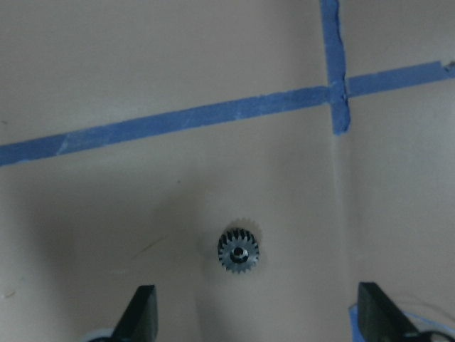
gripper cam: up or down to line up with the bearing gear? up
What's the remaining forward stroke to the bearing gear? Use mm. 18
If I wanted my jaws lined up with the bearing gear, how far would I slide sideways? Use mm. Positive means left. 8
